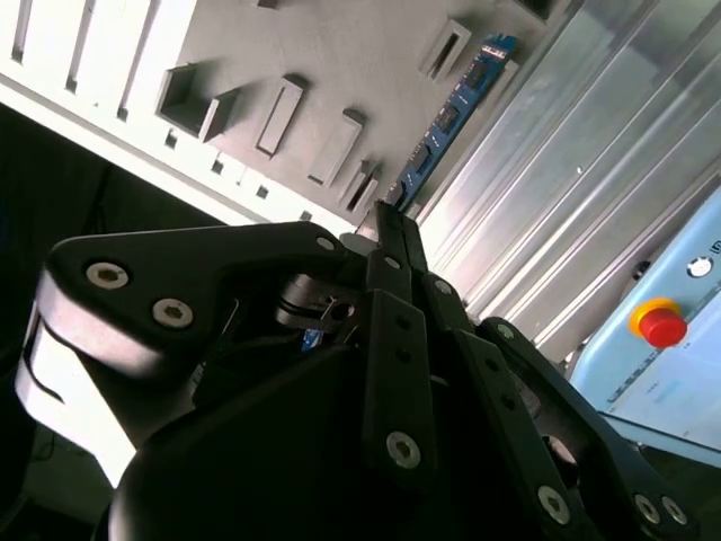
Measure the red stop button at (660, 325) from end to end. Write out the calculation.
True size ≈ 3.0 cm
Endpoints: (648, 313), (678, 343)
Size in pixels = √((678 - 648)² + (343 - 313)²) = 42 px
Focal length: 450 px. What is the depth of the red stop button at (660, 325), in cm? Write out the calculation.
Distance from the camera = focal length · true size / size in pixels = 450 · 3.0 / 42 = 32.1 cm
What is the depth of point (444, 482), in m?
0.073
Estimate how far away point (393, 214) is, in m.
0.162
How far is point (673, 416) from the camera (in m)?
0.401
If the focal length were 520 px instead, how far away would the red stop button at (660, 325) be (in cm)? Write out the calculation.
Distance from the camera = focal length · true size / size in pixels = 520 · 3.0 / 42 = 37.1 cm
